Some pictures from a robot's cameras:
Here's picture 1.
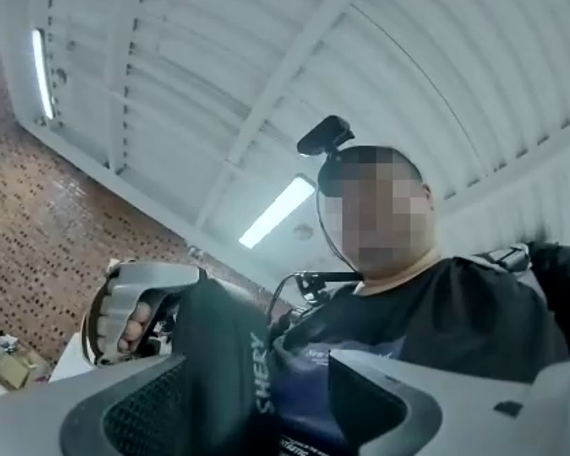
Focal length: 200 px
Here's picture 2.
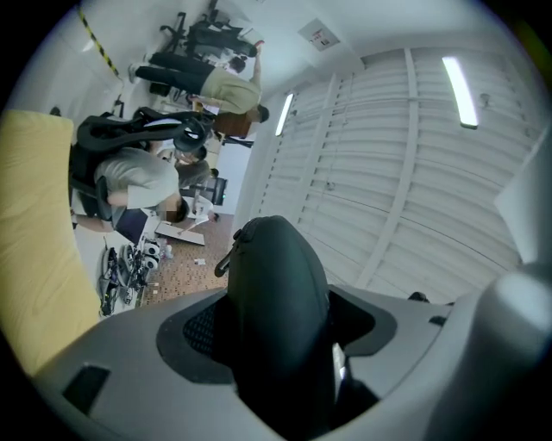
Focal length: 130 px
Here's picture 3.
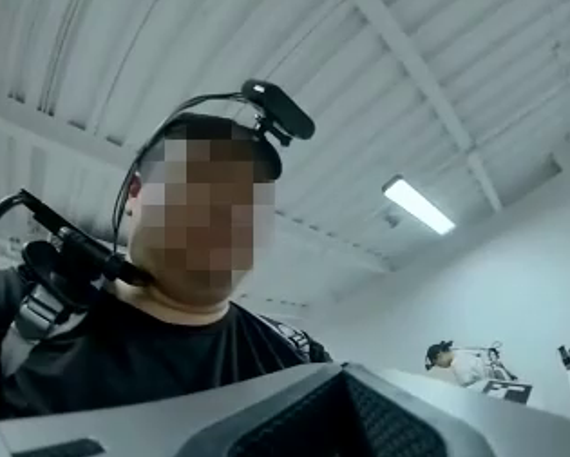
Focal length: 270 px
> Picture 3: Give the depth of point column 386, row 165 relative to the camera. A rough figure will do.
The camera is 8ft from point column 386, row 165.
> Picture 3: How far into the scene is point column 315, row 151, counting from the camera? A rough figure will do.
It's roughly 7ft from the lens.
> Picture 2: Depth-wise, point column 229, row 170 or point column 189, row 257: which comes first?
Looks like point column 189, row 257.
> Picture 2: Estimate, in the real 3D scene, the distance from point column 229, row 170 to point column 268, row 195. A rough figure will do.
18ft or so.
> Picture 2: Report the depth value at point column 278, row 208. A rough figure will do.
10ft from the camera.
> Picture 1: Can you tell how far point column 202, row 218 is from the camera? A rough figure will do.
Depth: 8ft.
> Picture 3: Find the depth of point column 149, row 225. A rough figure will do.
1ft.
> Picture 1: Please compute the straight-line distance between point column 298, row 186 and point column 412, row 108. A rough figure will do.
That's roughly 3ft.
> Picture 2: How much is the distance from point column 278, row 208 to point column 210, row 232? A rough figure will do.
13ft
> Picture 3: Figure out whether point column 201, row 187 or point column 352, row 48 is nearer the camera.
Point column 201, row 187, by the look of it.
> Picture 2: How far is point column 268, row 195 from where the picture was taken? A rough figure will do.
11ft from the camera.
